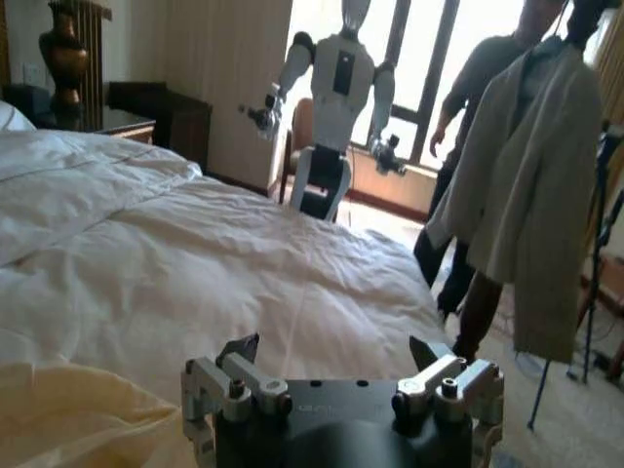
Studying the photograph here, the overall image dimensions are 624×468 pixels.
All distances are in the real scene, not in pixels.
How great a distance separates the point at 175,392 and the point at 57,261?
41.1 centimetres

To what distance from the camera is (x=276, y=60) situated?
3.032 metres

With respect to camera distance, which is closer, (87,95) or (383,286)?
(383,286)

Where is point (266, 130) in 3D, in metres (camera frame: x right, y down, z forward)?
(-0.219, -0.364, 1.395)

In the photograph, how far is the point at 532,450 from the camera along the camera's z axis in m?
1.456

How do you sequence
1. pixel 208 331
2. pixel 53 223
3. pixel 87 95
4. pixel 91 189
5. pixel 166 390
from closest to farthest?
pixel 166 390, pixel 208 331, pixel 53 223, pixel 91 189, pixel 87 95

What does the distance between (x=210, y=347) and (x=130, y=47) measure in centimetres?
264.1

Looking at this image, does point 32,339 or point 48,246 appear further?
point 48,246

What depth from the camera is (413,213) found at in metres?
4.147

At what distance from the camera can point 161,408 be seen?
0.489m

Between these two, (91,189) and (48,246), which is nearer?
(48,246)

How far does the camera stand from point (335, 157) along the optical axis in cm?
160.6

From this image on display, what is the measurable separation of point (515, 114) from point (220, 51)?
8.904 ft

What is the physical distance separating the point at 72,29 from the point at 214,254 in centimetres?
155.3

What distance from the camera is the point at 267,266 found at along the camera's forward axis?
944 millimetres

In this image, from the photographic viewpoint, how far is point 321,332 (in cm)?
74.6

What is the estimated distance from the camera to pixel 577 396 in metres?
1.920

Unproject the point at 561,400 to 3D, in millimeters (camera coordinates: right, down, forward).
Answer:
(1428, 700, 1843)

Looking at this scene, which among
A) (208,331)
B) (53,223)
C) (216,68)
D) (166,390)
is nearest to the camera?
(166,390)

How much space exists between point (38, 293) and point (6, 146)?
55.6 cm

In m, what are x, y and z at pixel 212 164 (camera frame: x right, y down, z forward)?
(-1.058, -0.579, 3.209)

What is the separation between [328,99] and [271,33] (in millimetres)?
1812

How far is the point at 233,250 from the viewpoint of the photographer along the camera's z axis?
973mm
